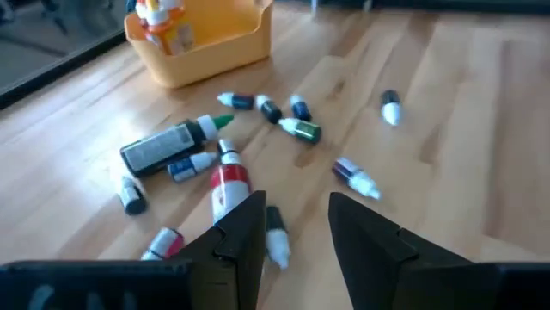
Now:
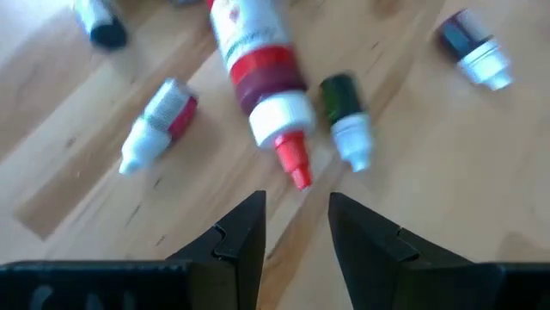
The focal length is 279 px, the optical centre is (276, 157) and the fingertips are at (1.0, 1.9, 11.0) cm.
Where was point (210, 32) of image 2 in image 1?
[196, 194]
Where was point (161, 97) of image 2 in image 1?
[160, 237]
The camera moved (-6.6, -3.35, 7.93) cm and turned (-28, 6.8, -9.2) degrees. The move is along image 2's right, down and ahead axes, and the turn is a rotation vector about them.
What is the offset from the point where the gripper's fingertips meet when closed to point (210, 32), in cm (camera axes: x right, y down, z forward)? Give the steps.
Same point in image 1: (196, 194)
Lens distortion: small
Corrected for the turn = (196, 194) rotated by (28, -6.8, 9.2) degrees = (157, 33)
Disparity in x = 157 - 210 = -53 px
Pixels from centre = 157 - 276 = -119 px
Depth = (focal length × move right - pixels from centre × move ahead) / disparity = (279 × (-6.6) - (-119) × 7.93) / (-53) = (-1841.4 - (-943.67)) / (-53) = -897.73 / (-53) = 16.9 cm
Right of the camera = (x - centre x) × depth / focal length = (210 - 276) × 16.9 / 279 = -4.0 cm
Down from the camera = (y - centre y) × depth / focal length = (32 - 157) × 16.9 / 279 = -7.6 cm
Offset = (right, down, depth) - fingertips = (-4.0, -7.6, 16.9) - (1.0, 1.9, 11.0) = (-5.0, -9.5, 5.9) cm
Between the fingers? no
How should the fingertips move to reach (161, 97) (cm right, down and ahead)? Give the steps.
Same point in image 1: (160, 237)
Lens distortion: small
Corrected for the turn = (160, 237) rotated by (28, -6.8, 9.2) degrees = (118, 75)
Disparity in x = 118 - 161 = -43 px
Pixels from centre = 118 - 276 = -158 px
Depth = (focal length × move right - pixels from centre × move ahead) / disparity = (279 × (-6.6) - (-158) × 7.93) / (-43) = (-1841.4 - (-1252.94)) / (-43) = -588.46 / (-43) = 13.7 cm
Right of the camera = (x - centre x) × depth / focal length = (161 - 276) × 13.7 / 279 = -5.6 cm
Down from the camera = (y - centre y) × depth / focal length = (97 - 157) × 13.7 / 279 = -2.9 cm
Offset = (right, down, depth) - fingertips = (-5.6, -2.9, 13.7) - (1.0, 1.9, 11.0) = (-6.6, -4.8, 2.7) cm
Between the fingers? no
